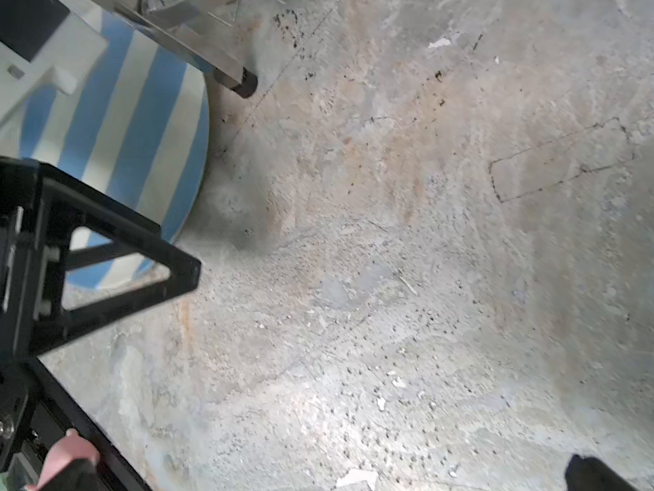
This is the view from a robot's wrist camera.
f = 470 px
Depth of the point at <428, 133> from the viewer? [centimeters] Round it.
Its depth is about 23 cm.

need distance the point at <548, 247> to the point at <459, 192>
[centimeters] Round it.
It's about 5 cm.

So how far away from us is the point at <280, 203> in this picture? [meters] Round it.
0.27 m or so.

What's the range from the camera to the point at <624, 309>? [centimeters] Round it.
Maybe 18 cm.

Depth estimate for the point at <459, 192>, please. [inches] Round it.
Looks like 9 in.

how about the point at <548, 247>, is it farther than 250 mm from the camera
no

